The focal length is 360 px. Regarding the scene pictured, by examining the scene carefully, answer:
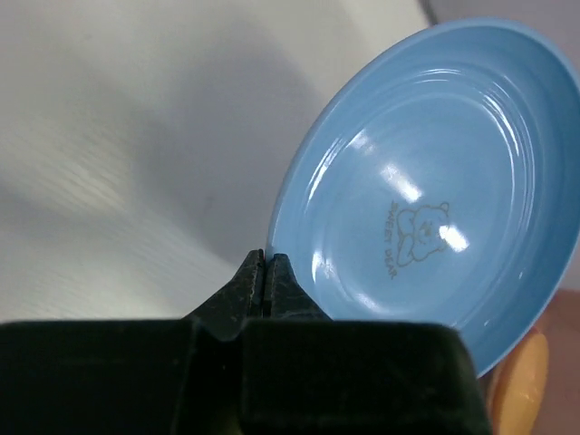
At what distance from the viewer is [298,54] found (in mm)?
259

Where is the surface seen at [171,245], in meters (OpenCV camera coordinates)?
(-0.068, 0.015, 0.218)

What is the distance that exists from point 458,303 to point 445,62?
14.0 cm

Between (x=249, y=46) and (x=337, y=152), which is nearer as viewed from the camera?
(x=337, y=152)

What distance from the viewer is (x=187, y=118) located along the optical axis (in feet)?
0.701

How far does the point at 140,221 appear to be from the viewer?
20.4 cm

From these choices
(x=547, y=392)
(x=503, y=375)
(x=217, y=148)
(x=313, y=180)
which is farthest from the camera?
(x=547, y=392)

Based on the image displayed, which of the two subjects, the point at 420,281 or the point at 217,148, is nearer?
the point at 420,281

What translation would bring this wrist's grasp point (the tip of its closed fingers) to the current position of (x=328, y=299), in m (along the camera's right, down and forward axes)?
(0.027, 0.021, 0.021)

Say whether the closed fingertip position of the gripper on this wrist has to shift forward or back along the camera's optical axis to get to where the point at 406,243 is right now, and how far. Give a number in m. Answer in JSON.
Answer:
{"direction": "forward", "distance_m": 0.037}

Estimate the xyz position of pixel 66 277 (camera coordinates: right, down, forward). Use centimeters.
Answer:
(-11.3, 3.0, 18.4)

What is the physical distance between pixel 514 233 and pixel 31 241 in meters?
0.265

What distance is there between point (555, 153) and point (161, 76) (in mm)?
220

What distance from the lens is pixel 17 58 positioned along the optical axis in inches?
6.32

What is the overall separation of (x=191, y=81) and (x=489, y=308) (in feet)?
0.755

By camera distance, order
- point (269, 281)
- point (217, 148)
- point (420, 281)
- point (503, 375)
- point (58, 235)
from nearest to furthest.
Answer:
point (269, 281) < point (58, 235) < point (420, 281) < point (217, 148) < point (503, 375)

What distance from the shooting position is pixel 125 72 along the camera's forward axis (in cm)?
18.9

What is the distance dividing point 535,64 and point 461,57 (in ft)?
0.122

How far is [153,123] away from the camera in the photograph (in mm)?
202

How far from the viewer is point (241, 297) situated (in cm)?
9.5

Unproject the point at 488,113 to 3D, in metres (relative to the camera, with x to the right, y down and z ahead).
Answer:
(0.101, -0.053, 0.173)

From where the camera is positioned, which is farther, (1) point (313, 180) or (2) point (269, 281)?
(1) point (313, 180)

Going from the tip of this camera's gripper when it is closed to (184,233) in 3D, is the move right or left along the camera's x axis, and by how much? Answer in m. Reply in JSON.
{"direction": "left", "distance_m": 0.056}

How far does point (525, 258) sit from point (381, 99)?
148 mm

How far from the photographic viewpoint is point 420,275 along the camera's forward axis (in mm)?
199

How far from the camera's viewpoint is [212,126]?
22.5 cm

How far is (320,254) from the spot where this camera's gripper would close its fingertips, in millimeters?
26
